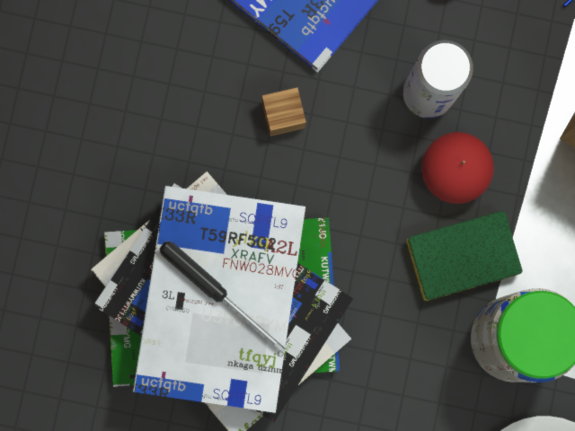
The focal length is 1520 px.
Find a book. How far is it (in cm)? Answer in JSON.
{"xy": [206, 329], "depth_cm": 144.1}
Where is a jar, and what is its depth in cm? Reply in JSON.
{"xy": [526, 336], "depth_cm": 137.8}
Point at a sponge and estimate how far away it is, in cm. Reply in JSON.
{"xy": [464, 255], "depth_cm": 151.3}
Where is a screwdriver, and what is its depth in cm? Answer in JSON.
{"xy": [208, 285], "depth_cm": 143.0}
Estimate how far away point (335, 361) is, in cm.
150.6
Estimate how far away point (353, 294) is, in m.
1.531
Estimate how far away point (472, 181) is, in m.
1.485
